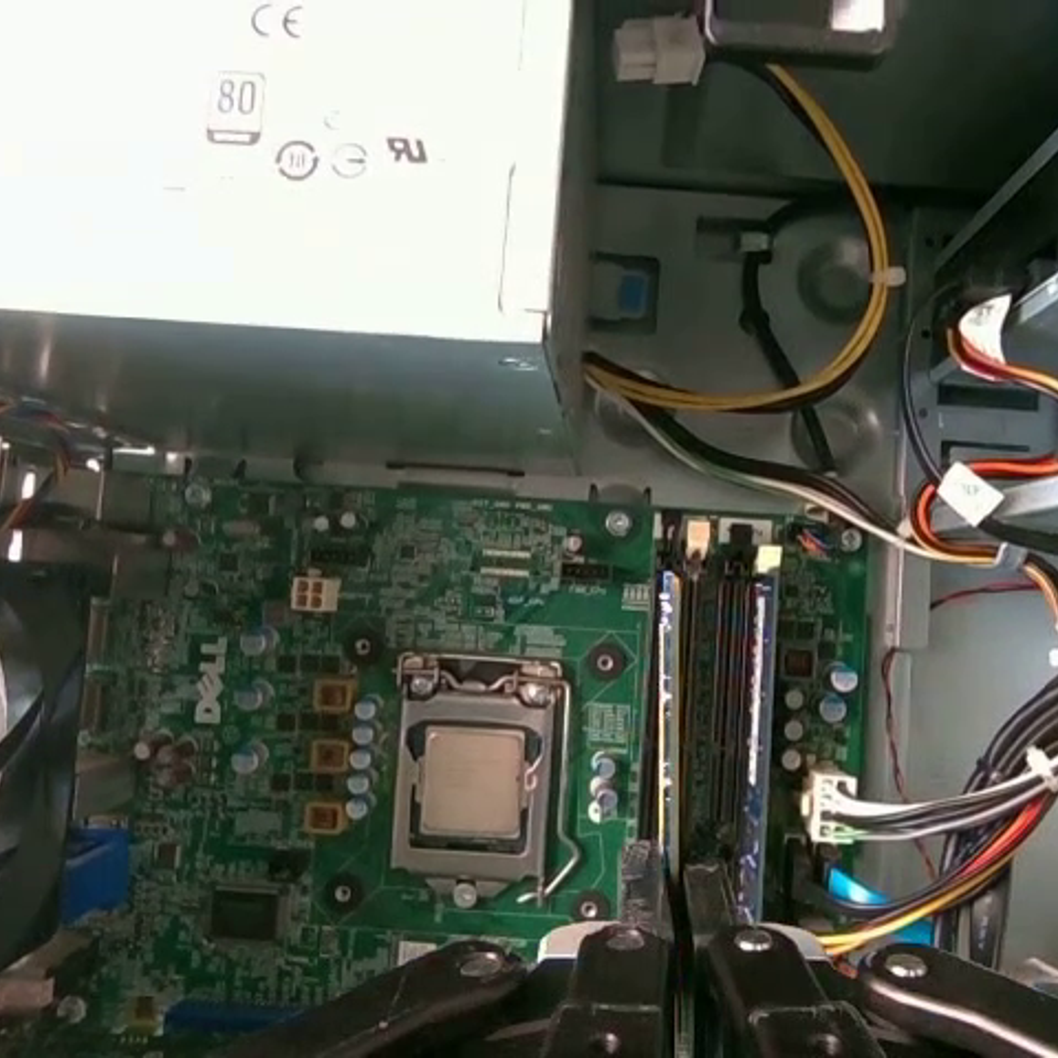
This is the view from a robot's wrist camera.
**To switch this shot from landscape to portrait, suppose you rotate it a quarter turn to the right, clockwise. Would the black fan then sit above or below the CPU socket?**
above

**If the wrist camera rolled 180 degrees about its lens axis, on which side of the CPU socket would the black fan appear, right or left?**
right

